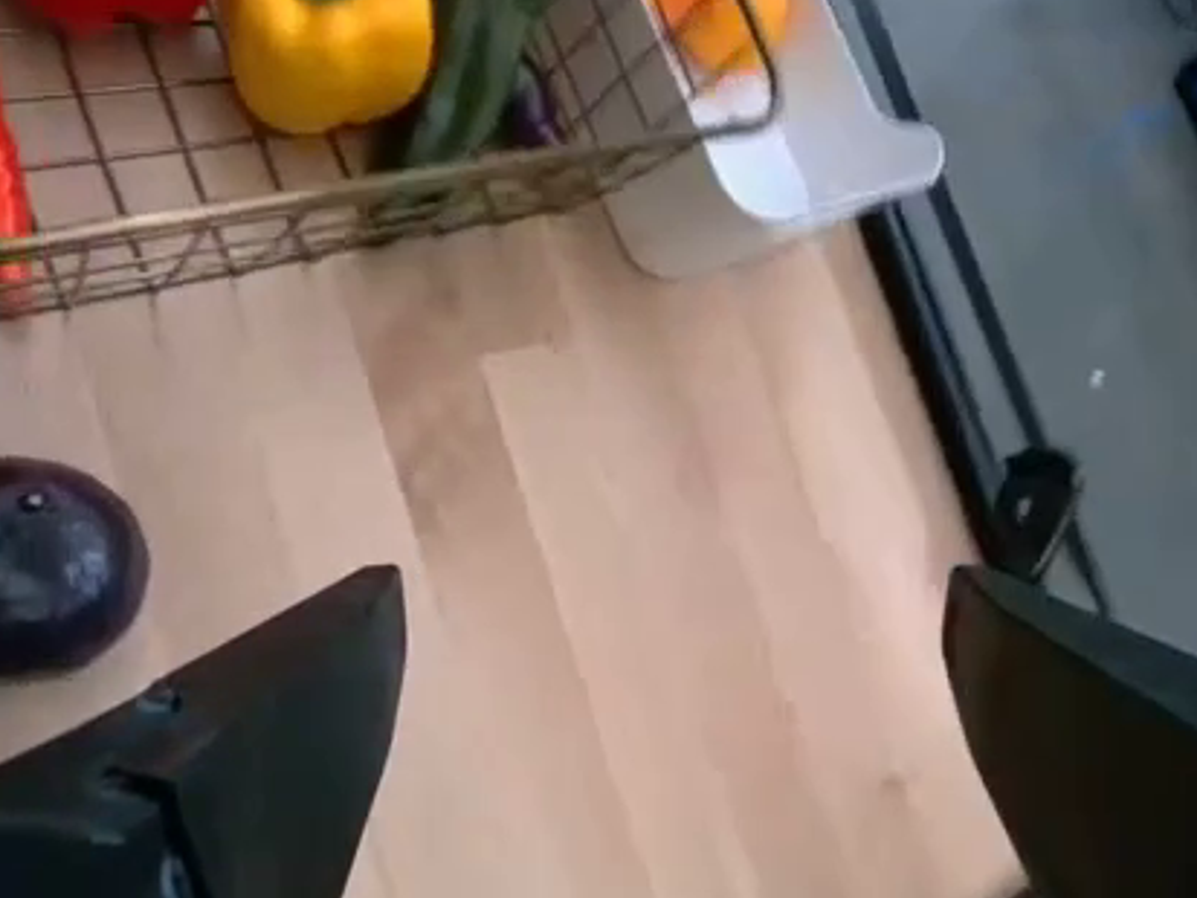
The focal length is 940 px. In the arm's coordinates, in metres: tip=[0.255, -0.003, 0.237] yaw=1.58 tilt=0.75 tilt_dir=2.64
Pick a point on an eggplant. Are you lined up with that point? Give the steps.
Eggplant: pixel (1, 563)
Where the gripper would land if lowered straight down: (330, 693)
Offset right in the picture ≈ -0.097 m
Offset up in the picture ≈ 0.029 m
Picture right, in the arm's axes = (cos(yaw), sin(yaw)) = (cos(1.58), sin(1.58)) = (-0.009, 1.000)
Picture up, in the arm's axes = (-sin(yaw), cos(yaw)) = (-1.000, -0.009)
Move = offset right × picture right + offset up × picture up = -0.097 × (-0.009, 1.000) + 0.029 × (-1.000, -0.009) = (-0.028, -0.097) m
Goal = tip + move = (0.255, -0.003) + (-0.028, -0.097) = (0.227, -0.100) m
Distance to move = √((-0.028)² + (-0.097)²) = 0.101 m
Lined up (within 0.02 m)? 0.101 ≥ 0.02, so no
